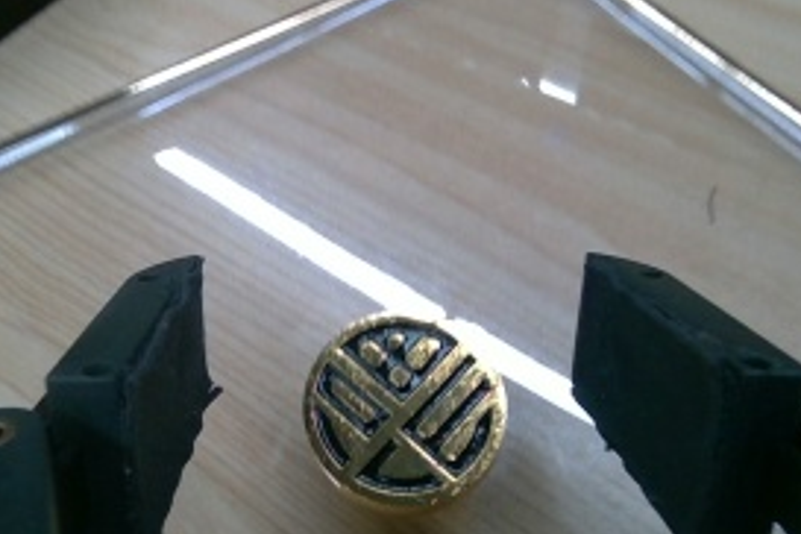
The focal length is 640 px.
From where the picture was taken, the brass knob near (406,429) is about 100 mm away.
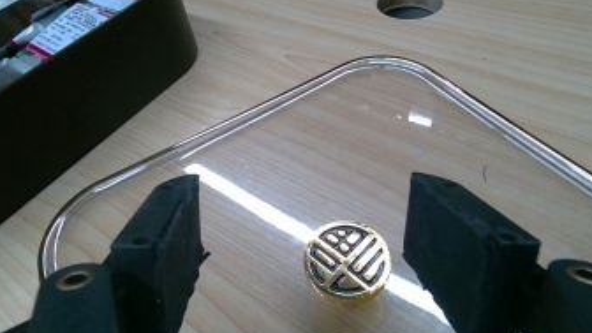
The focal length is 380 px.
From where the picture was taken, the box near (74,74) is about 219 mm away.
